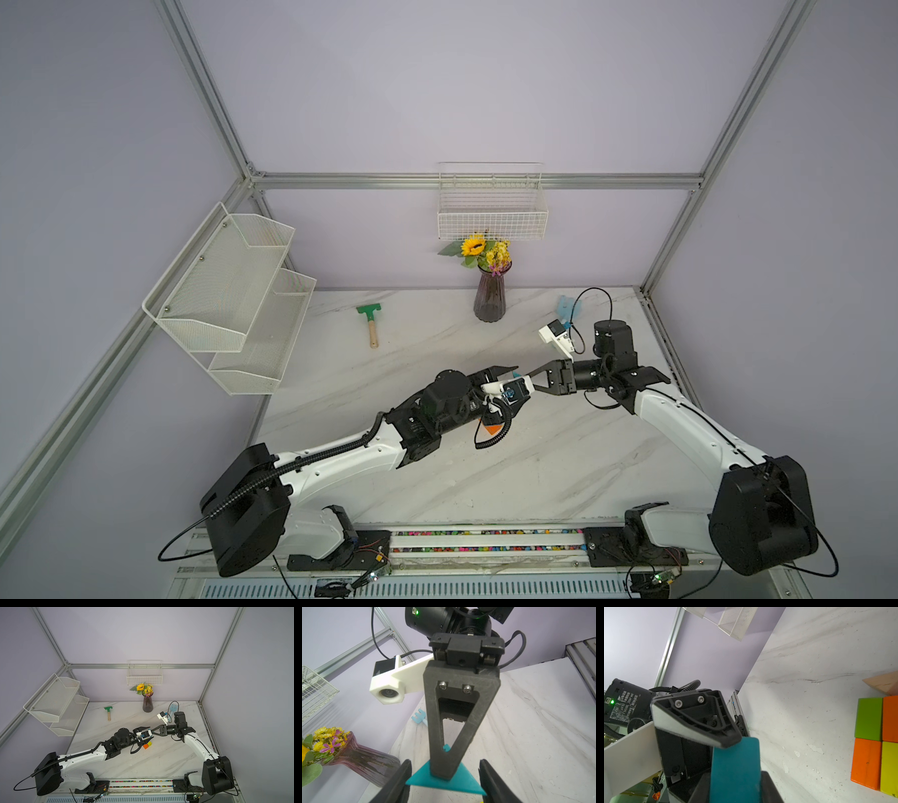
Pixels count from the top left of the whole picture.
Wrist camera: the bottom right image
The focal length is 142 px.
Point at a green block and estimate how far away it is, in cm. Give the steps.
Location: (867, 719)
Edge pixels: (868, 739), (869, 698)
Apparent span = √((869 - 868)² + (739 - 698)²) = 41 px
True span ≈ 6.0 cm
Depth = focal length × true span / apparent span = 142 × 6.0 / 41 = 20.8 cm
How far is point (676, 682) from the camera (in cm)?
76.3
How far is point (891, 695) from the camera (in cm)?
19.9
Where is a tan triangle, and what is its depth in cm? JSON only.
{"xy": [893, 682], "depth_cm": 20.1}
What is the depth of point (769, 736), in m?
0.44
